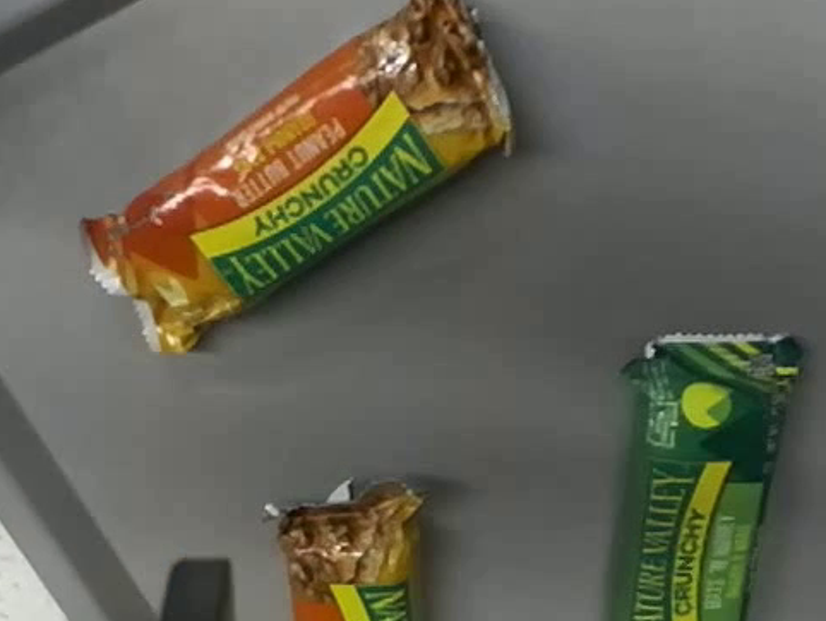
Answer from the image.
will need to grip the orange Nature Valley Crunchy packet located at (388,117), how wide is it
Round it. Best guess: 4 centimetres.
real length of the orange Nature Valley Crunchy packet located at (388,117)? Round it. It's about 12 centimetres long.
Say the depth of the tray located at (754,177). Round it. 35 centimetres from the camera.
